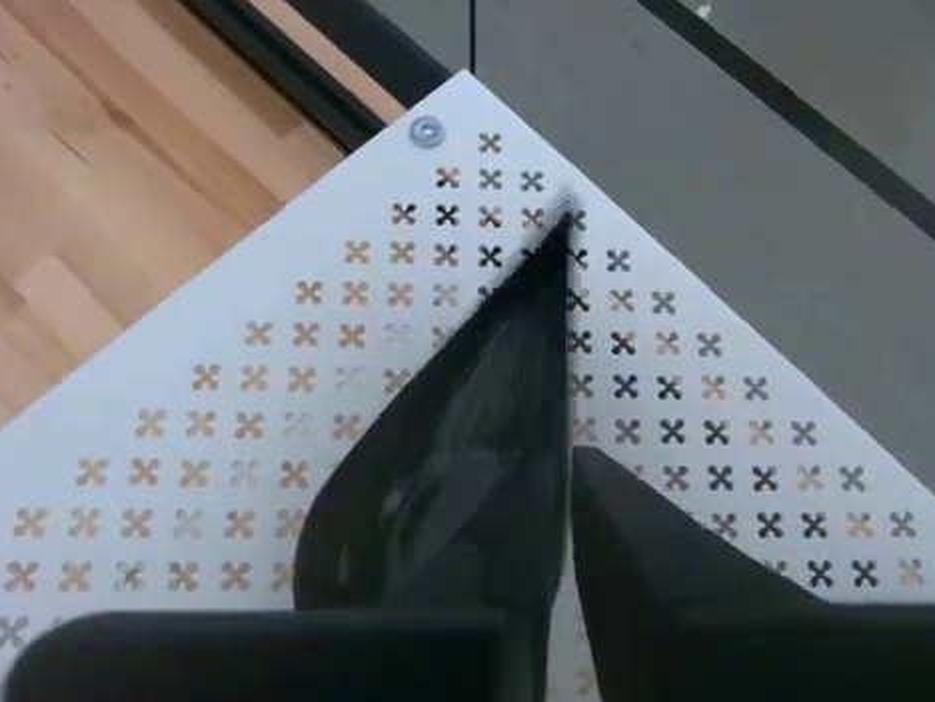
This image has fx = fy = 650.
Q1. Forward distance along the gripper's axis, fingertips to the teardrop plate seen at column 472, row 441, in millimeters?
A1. Close to 30 mm.

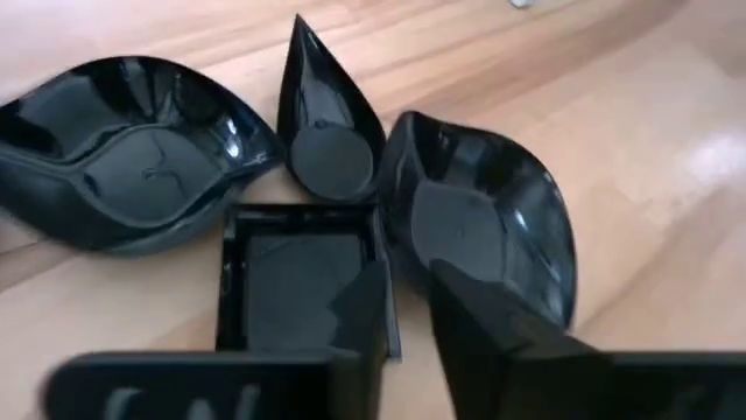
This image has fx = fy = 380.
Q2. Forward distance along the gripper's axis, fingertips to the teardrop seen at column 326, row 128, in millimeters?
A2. Close to 88 mm.

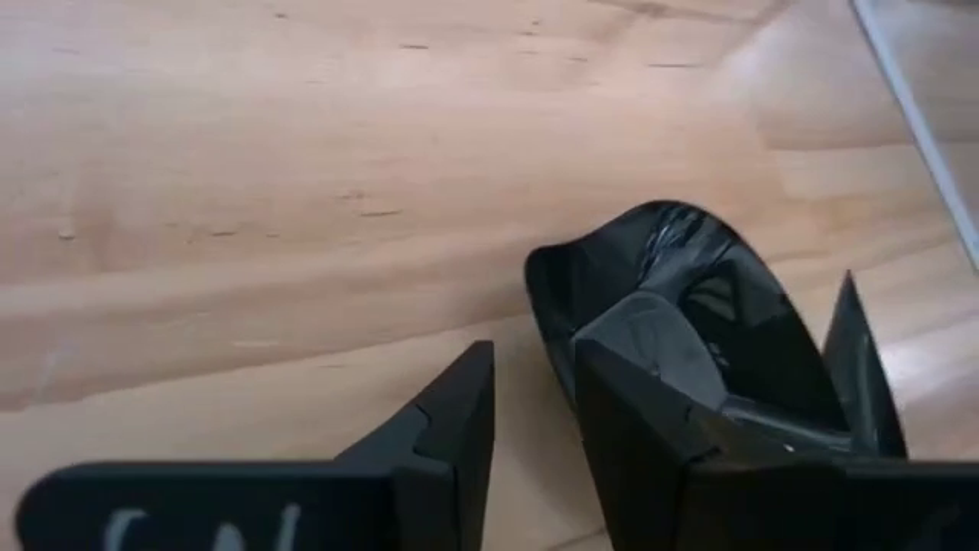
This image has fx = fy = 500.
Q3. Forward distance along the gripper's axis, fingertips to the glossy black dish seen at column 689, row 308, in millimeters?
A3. Close to 35 mm.

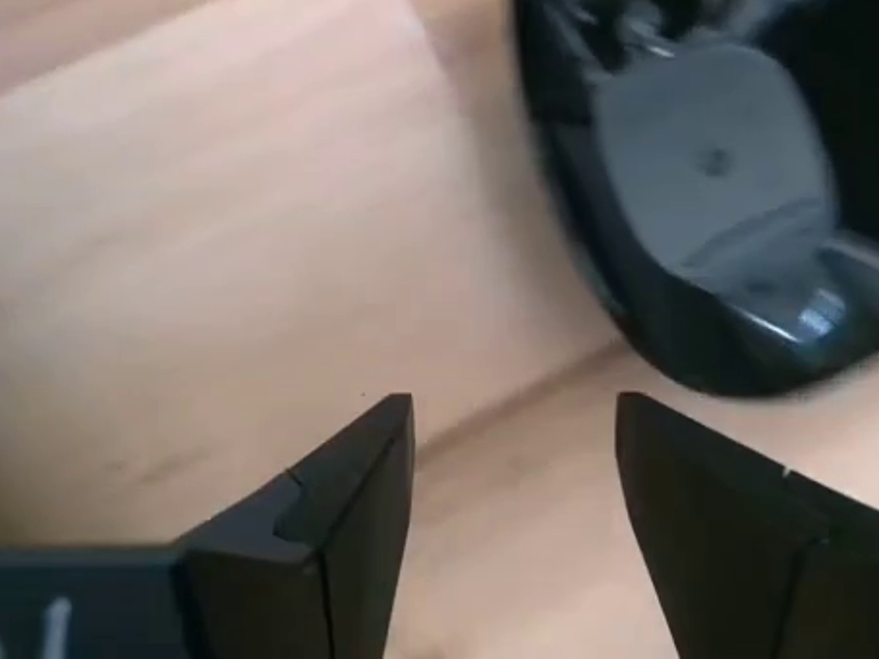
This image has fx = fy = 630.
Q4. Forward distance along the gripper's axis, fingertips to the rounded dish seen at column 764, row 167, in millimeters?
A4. Close to 32 mm.

